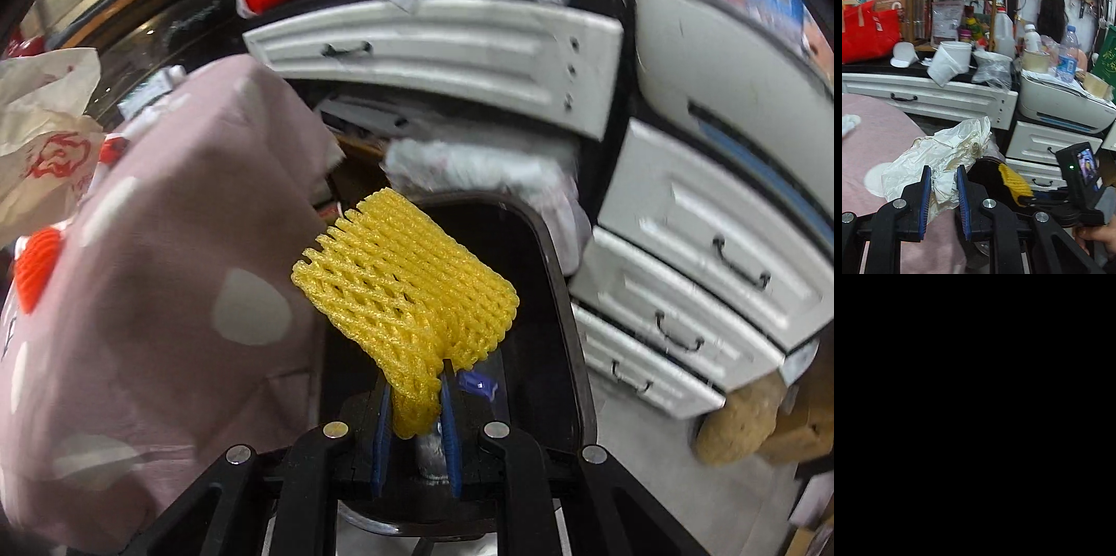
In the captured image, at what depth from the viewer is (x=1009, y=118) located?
1.917ft

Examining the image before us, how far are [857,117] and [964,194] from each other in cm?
35.9

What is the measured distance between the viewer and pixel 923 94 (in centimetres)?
55.8

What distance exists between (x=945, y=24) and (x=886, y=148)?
23.16 inches

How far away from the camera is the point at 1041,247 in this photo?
0.056m

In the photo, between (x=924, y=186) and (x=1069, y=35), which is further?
(x=1069, y=35)

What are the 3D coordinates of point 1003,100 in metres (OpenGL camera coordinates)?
(0.080, 0.115, -0.547)

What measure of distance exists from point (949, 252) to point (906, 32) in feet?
2.818

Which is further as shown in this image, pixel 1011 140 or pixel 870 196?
pixel 1011 140

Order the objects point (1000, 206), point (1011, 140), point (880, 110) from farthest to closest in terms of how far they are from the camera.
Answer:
point (1011, 140), point (880, 110), point (1000, 206)

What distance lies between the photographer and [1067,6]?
2.034ft

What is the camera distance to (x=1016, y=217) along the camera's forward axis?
73 millimetres

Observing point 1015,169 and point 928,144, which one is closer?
point 928,144

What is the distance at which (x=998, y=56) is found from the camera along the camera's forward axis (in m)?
0.523

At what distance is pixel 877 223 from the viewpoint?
0.055 meters

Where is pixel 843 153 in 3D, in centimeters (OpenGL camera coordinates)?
(-23.4, -3.3, -23.3)

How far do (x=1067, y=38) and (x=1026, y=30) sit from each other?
150 mm

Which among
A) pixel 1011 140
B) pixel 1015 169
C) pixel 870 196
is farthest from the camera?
pixel 1015 169

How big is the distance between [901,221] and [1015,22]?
829 mm

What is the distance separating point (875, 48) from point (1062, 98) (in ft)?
2.212

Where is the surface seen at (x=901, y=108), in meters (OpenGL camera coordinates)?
(-0.290, 0.106, -0.598)

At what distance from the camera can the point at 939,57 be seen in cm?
48.0

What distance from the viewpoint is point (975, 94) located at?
0.547 meters
